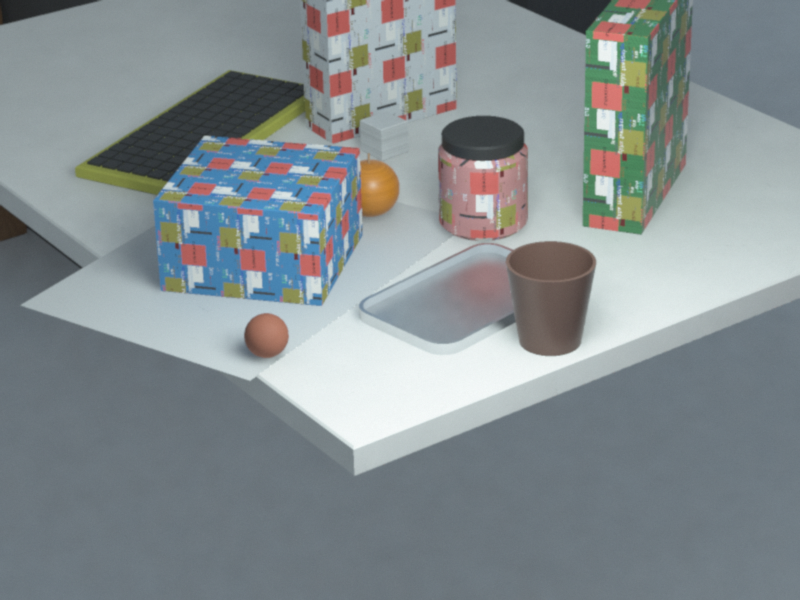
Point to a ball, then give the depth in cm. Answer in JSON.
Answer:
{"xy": [266, 335], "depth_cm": 187.3}

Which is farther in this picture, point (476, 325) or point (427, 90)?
point (427, 90)

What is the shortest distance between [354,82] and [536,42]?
0.351 m

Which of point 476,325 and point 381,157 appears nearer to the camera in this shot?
point 476,325

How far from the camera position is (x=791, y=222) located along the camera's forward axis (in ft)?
6.936

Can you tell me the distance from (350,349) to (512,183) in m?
0.271

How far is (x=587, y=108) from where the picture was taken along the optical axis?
205.6 cm

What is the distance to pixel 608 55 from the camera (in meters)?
2.022

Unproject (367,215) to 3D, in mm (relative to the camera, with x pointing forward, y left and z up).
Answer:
(2132, 32, 85)

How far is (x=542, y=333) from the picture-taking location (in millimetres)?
1875

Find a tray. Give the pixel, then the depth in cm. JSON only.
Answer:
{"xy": [446, 302], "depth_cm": 197.6}

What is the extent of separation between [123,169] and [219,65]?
338 mm

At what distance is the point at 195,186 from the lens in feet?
6.542

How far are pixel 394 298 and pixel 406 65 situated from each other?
423 mm

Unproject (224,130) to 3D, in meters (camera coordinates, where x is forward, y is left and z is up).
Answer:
(2.308, 0.190, 0.184)

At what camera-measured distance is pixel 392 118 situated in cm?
227.6

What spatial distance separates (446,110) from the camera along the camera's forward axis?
2379 mm

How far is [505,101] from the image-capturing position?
2404 mm
